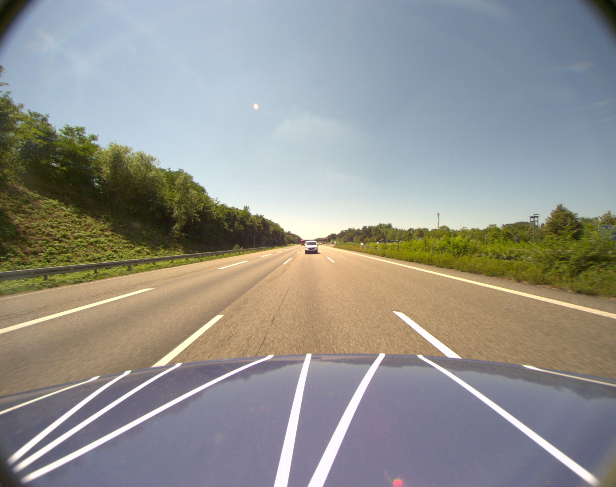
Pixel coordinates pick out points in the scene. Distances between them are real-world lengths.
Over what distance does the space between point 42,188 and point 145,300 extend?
889 inches

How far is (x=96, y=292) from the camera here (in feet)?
26.3

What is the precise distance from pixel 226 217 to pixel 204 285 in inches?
1246

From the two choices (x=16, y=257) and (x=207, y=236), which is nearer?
(x=16, y=257)

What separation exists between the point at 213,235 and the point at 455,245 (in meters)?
30.4

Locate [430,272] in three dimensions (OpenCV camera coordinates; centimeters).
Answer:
(602, 133, 1070)

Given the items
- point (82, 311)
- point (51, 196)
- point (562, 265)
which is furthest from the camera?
point (51, 196)

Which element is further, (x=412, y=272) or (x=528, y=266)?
(x=412, y=272)

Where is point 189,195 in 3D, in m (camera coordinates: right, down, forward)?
(-14.55, -6.06, 26.26)

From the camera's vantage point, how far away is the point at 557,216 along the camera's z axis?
41591mm

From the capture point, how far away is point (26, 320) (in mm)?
5090

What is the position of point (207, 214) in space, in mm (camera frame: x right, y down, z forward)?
(-14089, -4300, 29923)

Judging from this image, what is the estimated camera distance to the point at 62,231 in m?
14.5

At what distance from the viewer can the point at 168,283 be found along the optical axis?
31.3ft

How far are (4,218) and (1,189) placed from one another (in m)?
4.57

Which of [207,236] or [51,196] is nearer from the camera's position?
[51,196]

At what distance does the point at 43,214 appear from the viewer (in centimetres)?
1501

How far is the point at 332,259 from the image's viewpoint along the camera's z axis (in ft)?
66.7

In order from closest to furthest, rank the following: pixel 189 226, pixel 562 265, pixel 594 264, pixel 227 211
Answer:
pixel 594 264 < pixel 562 265 < pixel 189 226 < pixel 227 211

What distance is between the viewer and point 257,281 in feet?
31.0

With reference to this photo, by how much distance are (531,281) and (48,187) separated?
3309 cm

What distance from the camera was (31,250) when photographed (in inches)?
460

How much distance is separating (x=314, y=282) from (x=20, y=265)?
14105 mm
